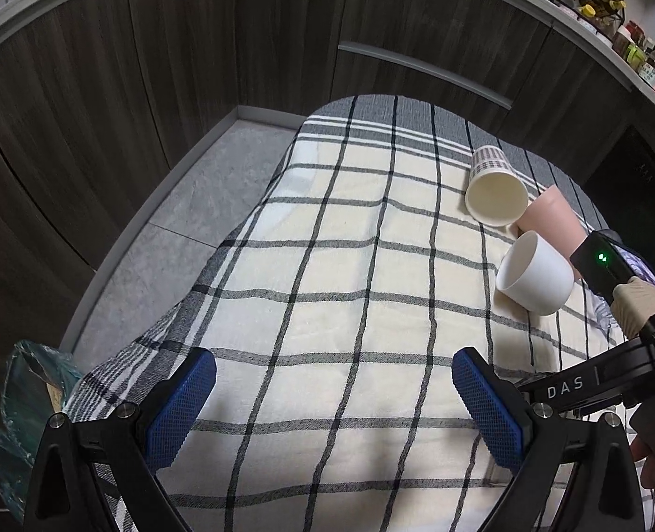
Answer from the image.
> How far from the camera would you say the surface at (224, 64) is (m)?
It's 0.789 m away.
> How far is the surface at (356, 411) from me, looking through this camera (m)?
I'd estimate 0.187 m.
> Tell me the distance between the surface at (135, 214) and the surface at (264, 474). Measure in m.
~0.836 m
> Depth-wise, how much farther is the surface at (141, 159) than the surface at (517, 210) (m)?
Close to 0.387 m.
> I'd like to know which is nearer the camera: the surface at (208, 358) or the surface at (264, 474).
The surface at (208, 358), by the look of it.
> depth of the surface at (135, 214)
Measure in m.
The depth is 0.720 m.
